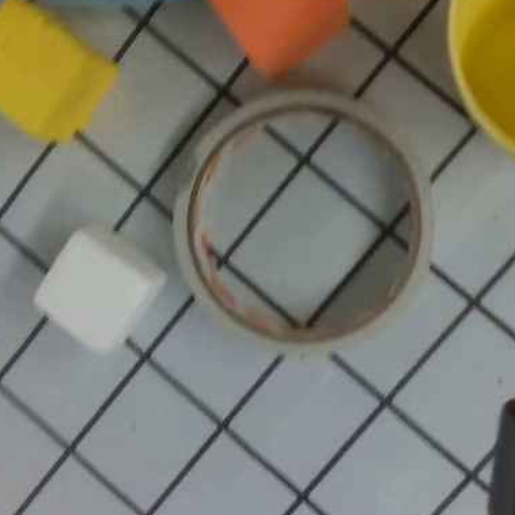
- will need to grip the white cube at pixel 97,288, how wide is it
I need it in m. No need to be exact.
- 0.04 meters
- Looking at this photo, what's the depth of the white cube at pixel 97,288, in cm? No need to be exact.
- 30 centimeters
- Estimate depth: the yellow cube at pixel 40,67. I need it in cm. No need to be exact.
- 29 centimeters
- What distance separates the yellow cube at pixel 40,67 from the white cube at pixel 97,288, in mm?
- 81 millimeters
